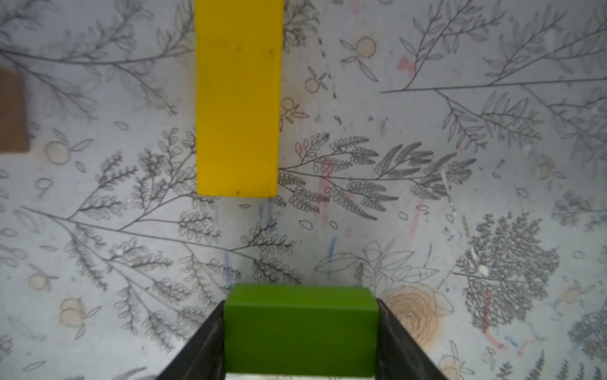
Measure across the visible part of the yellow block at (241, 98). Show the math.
Actual size ~ 2.9 cm
Edge pixels: (196, 98), (280, 98)
Apparent size = 280 - 196 = 84 px
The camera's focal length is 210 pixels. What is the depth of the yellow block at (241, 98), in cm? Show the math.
Distance = focal length * actual size / apparent size = 210 * 2.9 / 84 = 7.2 cm
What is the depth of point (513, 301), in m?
0.116
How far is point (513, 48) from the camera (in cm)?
9.7
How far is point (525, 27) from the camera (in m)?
0.096
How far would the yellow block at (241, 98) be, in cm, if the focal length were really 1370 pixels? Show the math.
Distance = focal length * actual size / apparent size = 1370 * 2.9 / 84 = 47.3 cm
